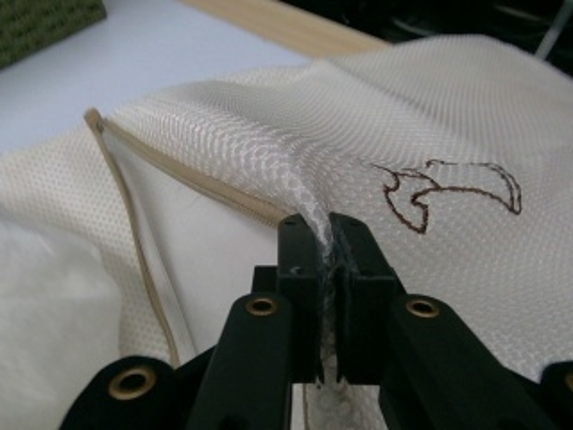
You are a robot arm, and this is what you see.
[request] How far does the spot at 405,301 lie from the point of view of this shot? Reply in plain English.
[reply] The estimated depth of the spot at 405,301 from the camera is 71 mm.
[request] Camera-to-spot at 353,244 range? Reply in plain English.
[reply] Relative to the camera, the spot at 353,244 sits at a depth of 87 mm.
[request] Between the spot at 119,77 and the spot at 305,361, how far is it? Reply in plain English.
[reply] Between the spot at 305,361 and the spot at 119,77, the distance is 331 mm.
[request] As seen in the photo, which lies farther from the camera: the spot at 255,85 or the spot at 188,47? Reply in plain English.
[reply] In terms of distance to the camera, between the spot at 255,85 and the spot at 188,47 the larger belongs to the spot at 188,47.
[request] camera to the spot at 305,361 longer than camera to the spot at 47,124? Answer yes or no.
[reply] no
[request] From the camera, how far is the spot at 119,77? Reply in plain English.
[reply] The camera sees the spot at 119,77 at a depth of 333 mm.
